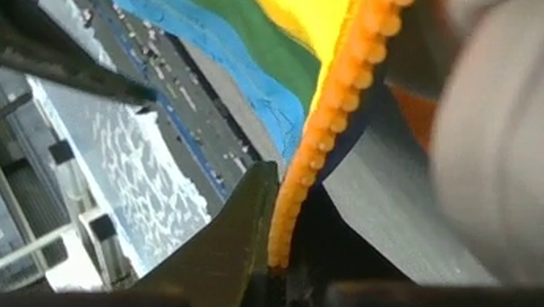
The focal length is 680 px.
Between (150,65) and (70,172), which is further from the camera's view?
(70,172)

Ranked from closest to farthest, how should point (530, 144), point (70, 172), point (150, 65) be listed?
point (530, 144)
point (150, 65)
point (70, 172)

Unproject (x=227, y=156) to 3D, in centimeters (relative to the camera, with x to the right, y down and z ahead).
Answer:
(-2.1, 0.1, 33.9)

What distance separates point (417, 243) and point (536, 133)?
170mm

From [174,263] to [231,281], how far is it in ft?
0.034

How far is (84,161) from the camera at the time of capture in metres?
0.812

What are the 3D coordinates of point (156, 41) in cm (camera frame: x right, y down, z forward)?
(-6.0, -5.9, 35.8)

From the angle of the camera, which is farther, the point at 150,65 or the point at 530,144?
the point at 150,65

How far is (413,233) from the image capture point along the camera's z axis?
0.216m

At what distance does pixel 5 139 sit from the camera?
14.036 ft

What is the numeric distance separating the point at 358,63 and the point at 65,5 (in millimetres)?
456

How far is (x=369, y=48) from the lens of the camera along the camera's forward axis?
0.259 ft

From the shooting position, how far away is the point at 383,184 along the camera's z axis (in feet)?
0.714

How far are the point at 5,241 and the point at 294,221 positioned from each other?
4.165 meters

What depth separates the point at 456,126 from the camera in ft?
0.199

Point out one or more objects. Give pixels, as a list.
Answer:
- orange zipper (387, 8)

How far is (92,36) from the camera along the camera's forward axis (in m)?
0.467

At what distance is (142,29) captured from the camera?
36.8cm
